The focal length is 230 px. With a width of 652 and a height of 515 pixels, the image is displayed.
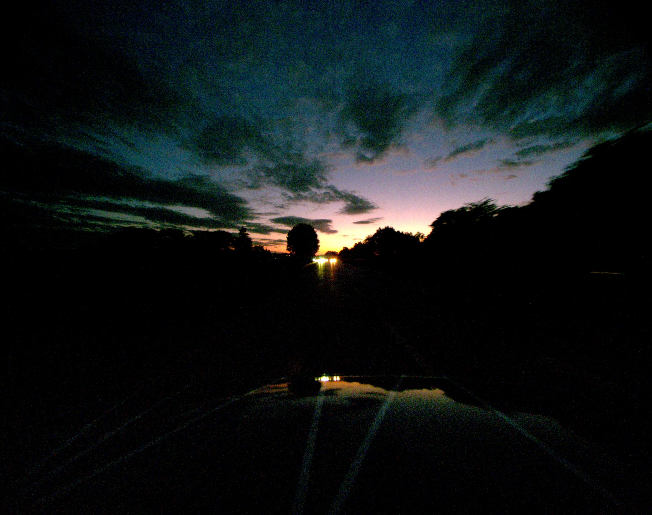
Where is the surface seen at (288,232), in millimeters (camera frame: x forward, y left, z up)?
(67698, 11429, 8117)

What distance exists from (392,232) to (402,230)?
31.1ft

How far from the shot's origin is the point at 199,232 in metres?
68.2

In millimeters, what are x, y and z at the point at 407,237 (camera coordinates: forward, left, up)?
(58379, -20457, 5864)

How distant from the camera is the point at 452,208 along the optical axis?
36159 millimetres

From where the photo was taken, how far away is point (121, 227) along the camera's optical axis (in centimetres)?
6116

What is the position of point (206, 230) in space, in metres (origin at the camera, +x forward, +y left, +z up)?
(68.02, 35.77, 8.77)

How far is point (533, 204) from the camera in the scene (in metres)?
38.5

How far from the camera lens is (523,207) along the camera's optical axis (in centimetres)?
4032

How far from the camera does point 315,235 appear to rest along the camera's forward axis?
71.1 meters

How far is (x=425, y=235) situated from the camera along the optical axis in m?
79.9

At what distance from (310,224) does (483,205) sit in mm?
48610

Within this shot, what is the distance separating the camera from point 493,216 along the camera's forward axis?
104ft

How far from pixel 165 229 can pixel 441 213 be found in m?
70.1

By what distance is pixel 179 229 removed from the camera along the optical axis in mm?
68073
